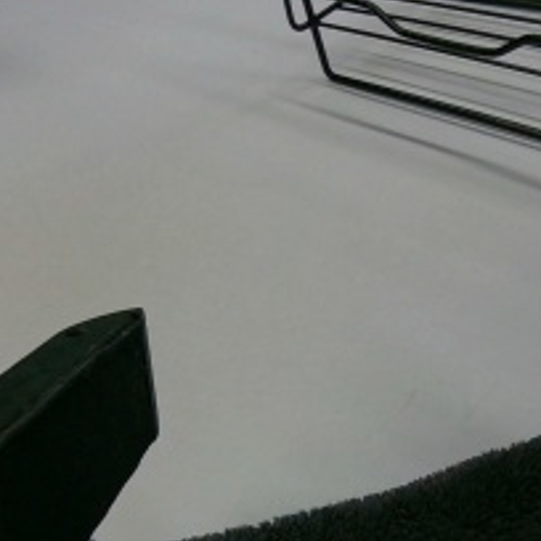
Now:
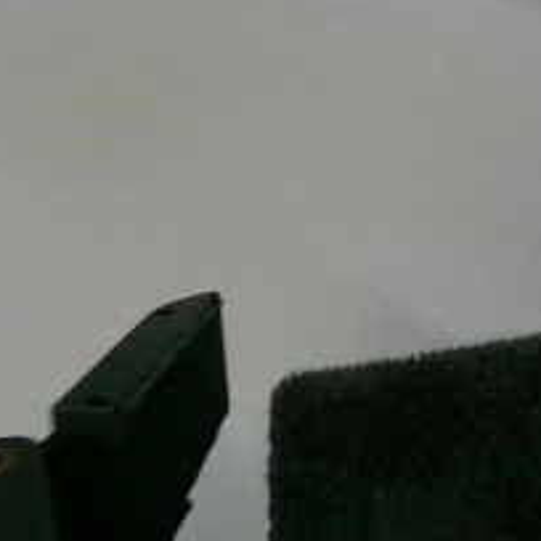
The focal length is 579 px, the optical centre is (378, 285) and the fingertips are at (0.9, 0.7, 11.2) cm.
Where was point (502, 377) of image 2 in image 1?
[346, 539]
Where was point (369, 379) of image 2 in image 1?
out of view
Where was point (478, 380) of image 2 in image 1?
out of view
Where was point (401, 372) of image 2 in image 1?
[251, 540]
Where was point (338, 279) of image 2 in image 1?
[231, 439]
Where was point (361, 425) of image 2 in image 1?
out of view
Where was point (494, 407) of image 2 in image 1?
out of view
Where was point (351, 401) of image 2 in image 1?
out of view
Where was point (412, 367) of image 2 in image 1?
[262, 533]
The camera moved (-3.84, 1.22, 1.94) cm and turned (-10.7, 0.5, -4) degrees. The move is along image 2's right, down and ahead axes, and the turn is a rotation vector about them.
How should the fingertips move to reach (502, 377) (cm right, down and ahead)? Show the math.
In image 1: (346, 539)
Lens distortion: small
With the camera's turn undone = (346, 539) rotated by (10.7, -0.5, 4) degrees = (330, 416)
Shift in x = 330 - 502 = -172 px
Pixels from centre = 330 - 378 = -48 px
Depth = (focal length · move right - pixels from centre · move ahead) / shift = (579 · (-3.84) - (-48) · 1.94) / (-172) = (-2223.36 - (-93.12)) / (-172) = -2130.24 / (-172) = 12.4 cm
Right of the camera = (x - centre x) · depth / focal length = (502 - 378) · 12.4 / 579 = 2.7 cm
Down from the camera = (y - centre y) · depth / focal length = (377 - 285) · 12.4 / 579 = 2.0 cm
Offset = (right, down, depth) - fingertips = (2.7, 2.0, 12.4) - (0.9, 0.7, 11.2) = (1.8, 1.3, 1.2) cm
Between the fingers? maybe
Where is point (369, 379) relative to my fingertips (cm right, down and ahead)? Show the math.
In image 1: out of view, so can't triangulate
Depth ≈ 13.0 cm
Right of the camera = (x - centre x) · depth / focal length = (369 - 378) · 13.0 / 579 = -0.2 cm
Down from the camera = (y - centre y) · depth / focal length = (379 - 285) · 13.0 / 579 = 2.1 cm
Offset = (right, down, depth) - fingertips = (-0.2, 2.1, 13.0) - (0.9, 0.7, 11.2) = (-1.1, 1.4, 1.8) cm
Between the fingers? no
